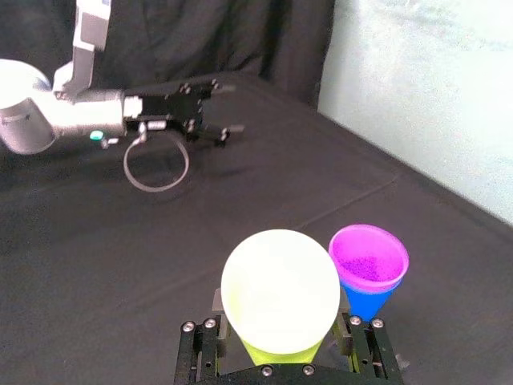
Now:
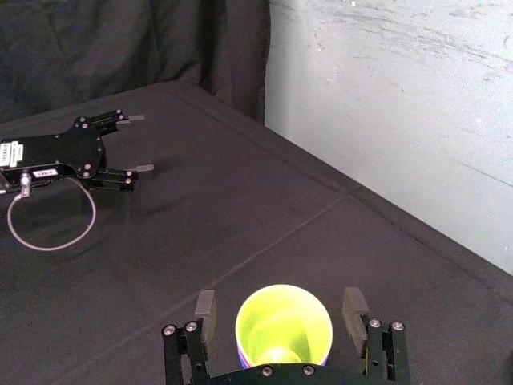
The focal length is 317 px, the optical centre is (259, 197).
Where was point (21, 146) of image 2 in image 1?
[140, 101]
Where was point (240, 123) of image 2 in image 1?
[300, 110]
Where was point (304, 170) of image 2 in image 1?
[362, 153]
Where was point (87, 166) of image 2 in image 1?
[192, 121]
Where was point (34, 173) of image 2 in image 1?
[148, 125]
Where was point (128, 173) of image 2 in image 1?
[223, 131]
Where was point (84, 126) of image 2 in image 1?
[187, 91]
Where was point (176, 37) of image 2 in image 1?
[245, 30]
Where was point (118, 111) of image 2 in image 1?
[213, 82]
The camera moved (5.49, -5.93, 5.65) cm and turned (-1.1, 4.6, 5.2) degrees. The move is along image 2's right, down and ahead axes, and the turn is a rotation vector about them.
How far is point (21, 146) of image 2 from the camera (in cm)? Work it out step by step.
Same point in image 1: (140, 101)
Lens distortion: small
Corrected for the turn = (140, 101) rotated by (1.1, -4.6, -5.2) degrees = (100, 104)
Disparity in x = 100 - 21 = 79 px
Pixels from centre = 100 - 259 = -159 px
Depth = (focal length × move right - pixels from centre × move ahead) / disparity = (317 × 5.49 - (-159) × 5.65) / 79 = (1740.33 - (-898.35)) / 79 = 2638.68 / 79 = 33.4 cm
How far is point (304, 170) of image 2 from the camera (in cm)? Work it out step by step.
Same point in image 1: (362, 153)
Lens distortion: small
Corrected for the turn = (362, 153) rotated by (1.1, -4.6, -5.2) degrees = (330, 140)
Disparity in y = 140 - 170 = -30 px
Pixels from centre = 140 - 197 = -57 px
Depth = (focal length × move down - pixels from centre × move ahead) / disparity = (317 × (-5.93) - (-57) × 5.65) / (-30) = (-1879.81 - (-322.05)) / (-30) = -1557.76 / (-30) = 51.9 cm
